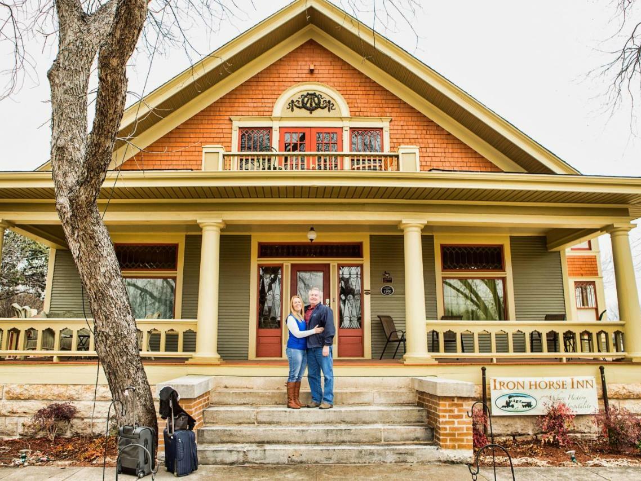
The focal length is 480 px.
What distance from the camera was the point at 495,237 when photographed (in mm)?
10505

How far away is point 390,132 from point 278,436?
22.8ft

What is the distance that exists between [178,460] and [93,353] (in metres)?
3.49

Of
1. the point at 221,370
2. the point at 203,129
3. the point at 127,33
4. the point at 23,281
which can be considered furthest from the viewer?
the point at 23,281

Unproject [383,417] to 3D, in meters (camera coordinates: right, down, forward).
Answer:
(0.84, 2.36, 6.39)

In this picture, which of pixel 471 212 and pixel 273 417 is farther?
pixel 471 212

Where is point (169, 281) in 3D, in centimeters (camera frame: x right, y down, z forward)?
(-324, 87, 1022)

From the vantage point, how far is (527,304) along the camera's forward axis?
10.3m

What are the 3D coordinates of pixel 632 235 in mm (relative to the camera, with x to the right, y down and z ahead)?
(8061, -132, 12443)

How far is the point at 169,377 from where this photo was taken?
7610mm

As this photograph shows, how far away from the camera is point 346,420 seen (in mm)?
6297

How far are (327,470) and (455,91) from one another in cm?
773

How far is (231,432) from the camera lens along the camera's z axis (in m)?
5.98

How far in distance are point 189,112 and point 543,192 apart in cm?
726

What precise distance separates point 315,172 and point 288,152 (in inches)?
55.6

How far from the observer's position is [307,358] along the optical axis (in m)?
6.60

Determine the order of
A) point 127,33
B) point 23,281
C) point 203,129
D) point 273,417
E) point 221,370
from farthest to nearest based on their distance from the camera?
1. point 23,281
2. point 203,129
3. point 221,370
4. point 273,417
5. point 127,33

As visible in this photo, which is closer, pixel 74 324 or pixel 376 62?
pixel 74 324

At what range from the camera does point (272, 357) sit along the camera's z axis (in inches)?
384

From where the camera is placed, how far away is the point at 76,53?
209 inches

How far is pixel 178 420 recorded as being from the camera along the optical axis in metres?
5.26

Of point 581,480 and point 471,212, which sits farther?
point 471,212

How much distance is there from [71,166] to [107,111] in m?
0.77
